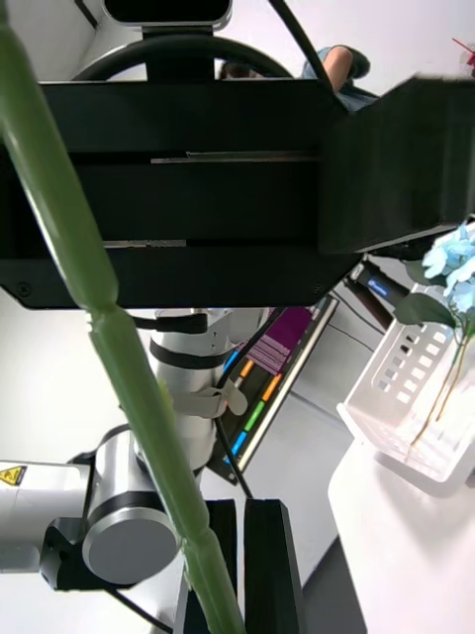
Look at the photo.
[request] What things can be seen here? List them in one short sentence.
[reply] There is a green stem, black gripper parts, a silver robot arm, black cables, a white basket, light blue flowers and part of a person.
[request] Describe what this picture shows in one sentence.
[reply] A close-up view past black gripper parts and a green stem shows a silver and black robot arm, with a white slotted basket and light blue flowers off to the right.
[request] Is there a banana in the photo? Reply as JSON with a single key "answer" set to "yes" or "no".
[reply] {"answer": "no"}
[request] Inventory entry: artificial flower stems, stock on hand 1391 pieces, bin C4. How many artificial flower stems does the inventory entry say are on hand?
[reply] The entry lists 1391 pieces on hand.
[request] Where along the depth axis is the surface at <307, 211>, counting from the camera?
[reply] 11.5 cm
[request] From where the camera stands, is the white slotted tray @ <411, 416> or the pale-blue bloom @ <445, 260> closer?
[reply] the pale-blue bloom
